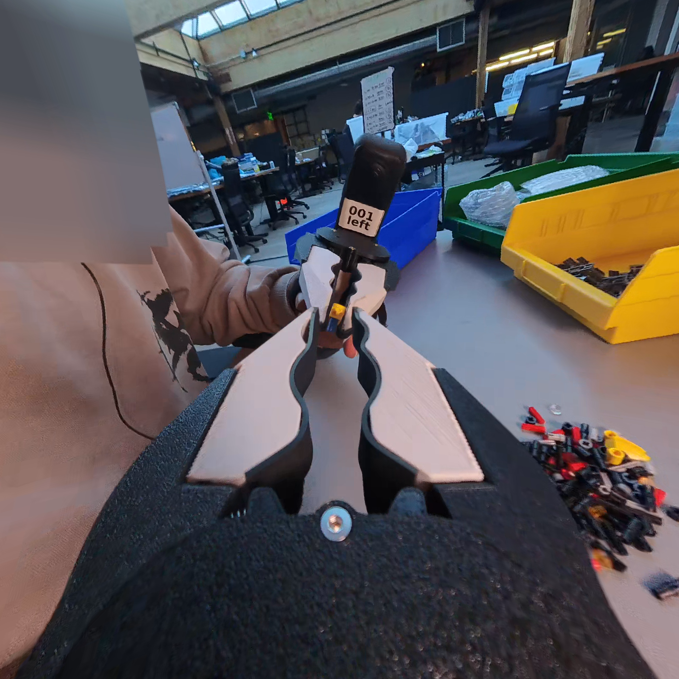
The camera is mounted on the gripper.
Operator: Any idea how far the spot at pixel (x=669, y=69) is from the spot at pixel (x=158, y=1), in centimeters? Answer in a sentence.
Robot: Between the spot at pixel (x=669, y=69) and the spot at pixel (x=158, y=1), the distance is 602.1 cm.
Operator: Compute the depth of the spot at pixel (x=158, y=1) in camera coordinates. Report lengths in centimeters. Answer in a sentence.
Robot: The spot at pixel (x=158, y=1) sits 401.4 cm from the camera.
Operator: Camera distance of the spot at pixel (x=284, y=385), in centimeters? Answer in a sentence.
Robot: Looking through the camera, the spot at pixel (x=284, y=385) is about 8.8 cm away.
